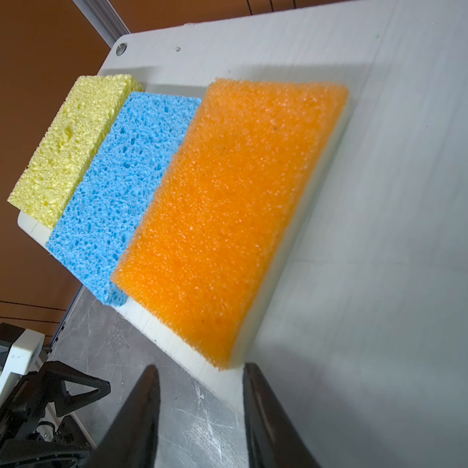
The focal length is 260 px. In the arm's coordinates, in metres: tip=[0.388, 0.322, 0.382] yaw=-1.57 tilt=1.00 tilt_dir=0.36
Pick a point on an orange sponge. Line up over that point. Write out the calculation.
Orange sponge: pixel (192, 268)
Spot straight below the gripper: (219, 374)
Offset right in the image ~ -0.002 m
Offset up in the image ~ 0.038 m
Image right, in the arm's axes = (cos(yaw), sin(yaw)) = (cos(-1.57), sin(-1.57)) = (0.001, -1.000)
Image up, in the arm's axes = (-sin(yaw), cos(yaw)) = (1.000, 0.001)
Move = offset right * image right + offset up * image up = -0.002 * (0.001, -1.000) + 0.038 * (1.000, 0.001) = (0.038, 0.002) m
Target = tip + move = (0.388, 0.322) + (0.038, 0.002) = (0.426, 0.324) m
Distance to move = sqrt(0.038**2 + 0.002**2) = 0.038 m
Lined up before the move (within 0.02 m)? 0.038 >= 0.02, so no
